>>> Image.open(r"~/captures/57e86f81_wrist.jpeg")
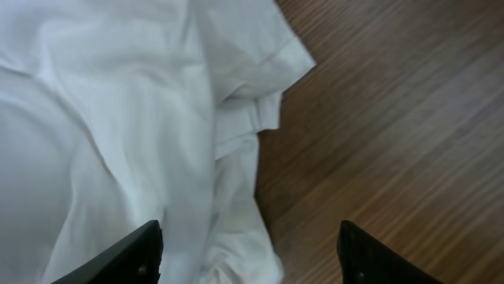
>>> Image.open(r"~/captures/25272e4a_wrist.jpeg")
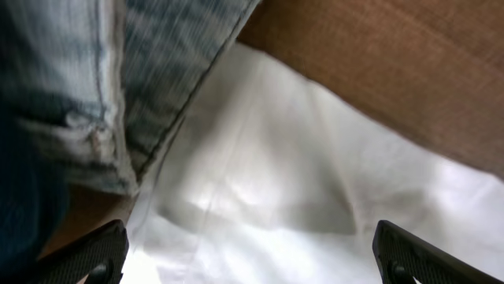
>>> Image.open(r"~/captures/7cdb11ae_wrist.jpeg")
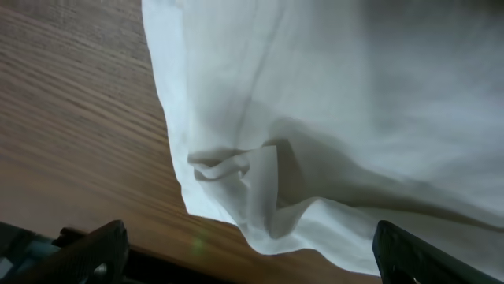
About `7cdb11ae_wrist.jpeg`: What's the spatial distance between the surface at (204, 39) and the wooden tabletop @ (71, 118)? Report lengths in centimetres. 9.5 cm.
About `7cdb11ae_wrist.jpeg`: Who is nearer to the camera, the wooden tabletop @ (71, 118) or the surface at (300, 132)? The surface at (300, 132).
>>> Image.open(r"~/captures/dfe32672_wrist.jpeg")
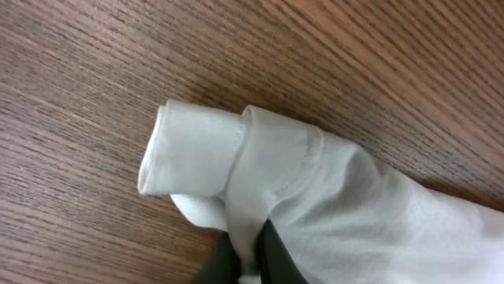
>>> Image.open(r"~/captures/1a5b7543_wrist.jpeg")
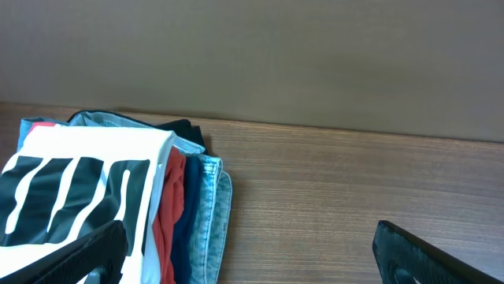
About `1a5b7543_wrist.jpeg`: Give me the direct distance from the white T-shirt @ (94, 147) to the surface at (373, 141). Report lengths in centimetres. 40.5 cm.
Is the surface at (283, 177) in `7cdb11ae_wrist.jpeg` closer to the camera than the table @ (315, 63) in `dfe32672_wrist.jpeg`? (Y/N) N.
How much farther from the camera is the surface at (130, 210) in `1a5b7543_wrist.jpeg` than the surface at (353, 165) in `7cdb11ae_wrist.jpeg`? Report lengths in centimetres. 10.5 cm.
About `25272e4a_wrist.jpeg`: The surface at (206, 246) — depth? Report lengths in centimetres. 12.1 cm.
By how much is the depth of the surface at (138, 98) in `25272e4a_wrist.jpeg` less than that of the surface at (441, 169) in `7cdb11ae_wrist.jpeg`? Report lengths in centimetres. 2.4 cm.
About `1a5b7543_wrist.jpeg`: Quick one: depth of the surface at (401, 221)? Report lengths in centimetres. 37.0 cm.
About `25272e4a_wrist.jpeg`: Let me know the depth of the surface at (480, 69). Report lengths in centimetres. 11.0 cm.
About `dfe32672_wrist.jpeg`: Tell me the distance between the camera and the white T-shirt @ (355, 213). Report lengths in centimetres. 9.8 cm.
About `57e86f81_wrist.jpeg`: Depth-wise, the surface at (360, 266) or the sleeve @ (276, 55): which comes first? The surface at (360, 266).
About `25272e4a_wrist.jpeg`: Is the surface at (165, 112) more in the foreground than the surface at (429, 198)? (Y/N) Y.
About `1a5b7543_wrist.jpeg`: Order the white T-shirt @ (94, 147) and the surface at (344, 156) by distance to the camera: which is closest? The white T-shirt @ (94, 147).
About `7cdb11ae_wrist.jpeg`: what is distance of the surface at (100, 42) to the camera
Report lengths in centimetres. 9.9 cm.
